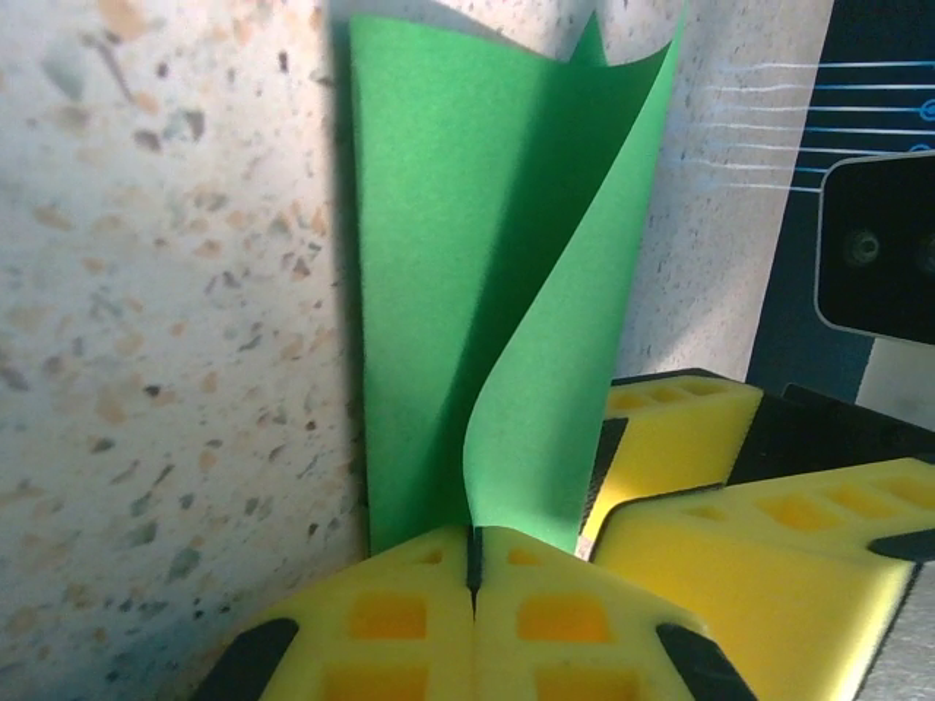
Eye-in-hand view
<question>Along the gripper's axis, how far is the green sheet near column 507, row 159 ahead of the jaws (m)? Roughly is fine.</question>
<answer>0.02 meters</answer>
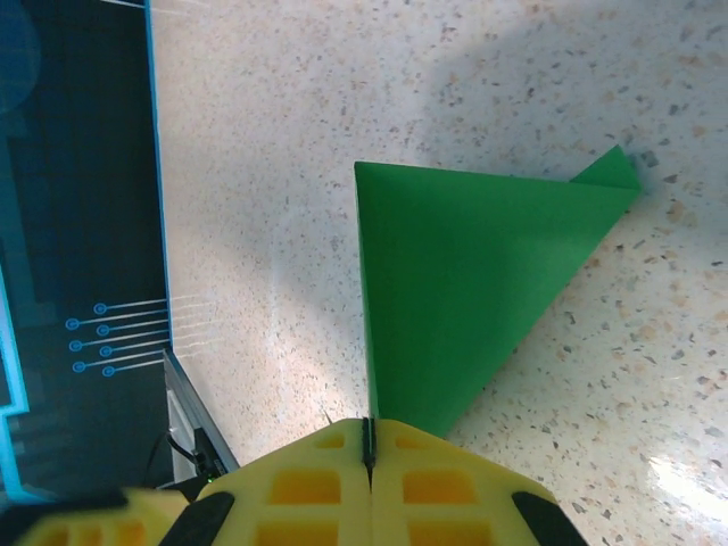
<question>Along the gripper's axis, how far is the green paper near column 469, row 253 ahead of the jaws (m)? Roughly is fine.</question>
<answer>0.06 meters</answer>
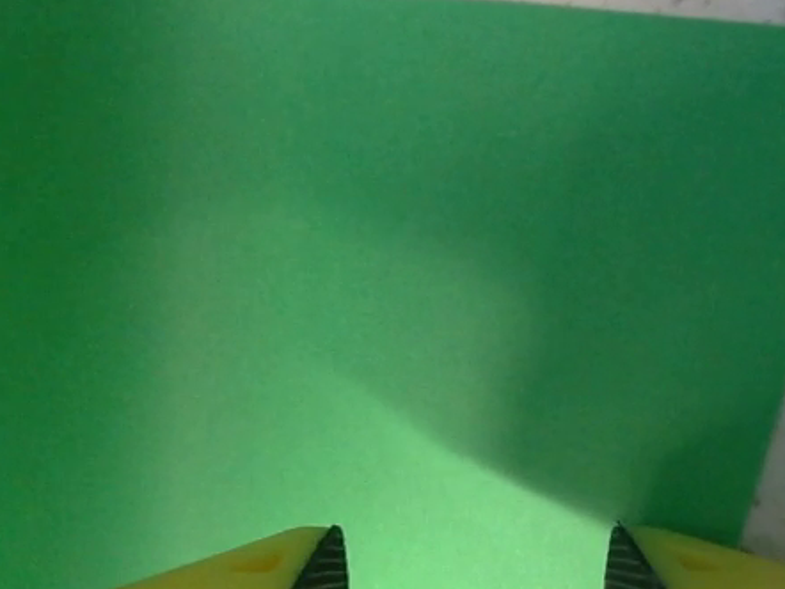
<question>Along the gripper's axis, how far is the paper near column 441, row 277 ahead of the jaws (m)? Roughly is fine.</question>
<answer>0.03 meters</answer>
